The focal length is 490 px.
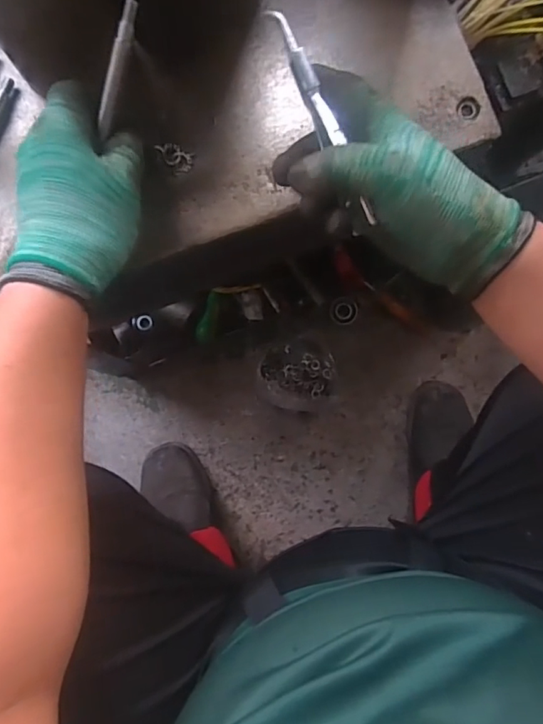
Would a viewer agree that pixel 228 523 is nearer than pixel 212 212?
No

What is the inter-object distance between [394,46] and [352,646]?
45.6cm

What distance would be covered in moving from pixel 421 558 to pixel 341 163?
0.310m

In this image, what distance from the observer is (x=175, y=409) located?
0.823 metres

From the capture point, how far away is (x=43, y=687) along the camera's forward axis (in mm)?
291

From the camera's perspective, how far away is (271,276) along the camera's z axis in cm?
78.7

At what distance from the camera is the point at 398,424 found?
0.828m

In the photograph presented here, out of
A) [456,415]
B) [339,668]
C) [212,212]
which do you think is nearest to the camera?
[339,668]

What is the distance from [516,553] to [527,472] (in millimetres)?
70

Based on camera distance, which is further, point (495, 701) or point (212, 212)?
point (212, 212)

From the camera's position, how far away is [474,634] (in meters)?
0.281

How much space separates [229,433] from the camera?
2.693 feet

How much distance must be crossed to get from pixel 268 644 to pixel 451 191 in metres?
0.309

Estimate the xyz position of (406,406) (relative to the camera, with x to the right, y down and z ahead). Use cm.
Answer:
(23.0, 7.8, 82.8)

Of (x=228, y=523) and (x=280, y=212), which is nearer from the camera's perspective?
(x=280, y=212)

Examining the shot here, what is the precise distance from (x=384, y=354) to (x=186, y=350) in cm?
32.8

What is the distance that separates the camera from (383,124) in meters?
0.286

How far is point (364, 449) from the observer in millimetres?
826

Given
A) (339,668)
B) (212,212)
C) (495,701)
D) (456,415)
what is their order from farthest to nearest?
(456,415)
(212,212)
(339,668)
(495,701)

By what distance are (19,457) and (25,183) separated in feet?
0.547

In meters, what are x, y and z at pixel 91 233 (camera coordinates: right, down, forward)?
(-0.107, -0.076, 0.305)

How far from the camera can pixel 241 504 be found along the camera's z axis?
80.6 centimetres

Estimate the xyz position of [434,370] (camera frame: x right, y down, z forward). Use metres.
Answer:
(0.281, 0.016, 0.836)
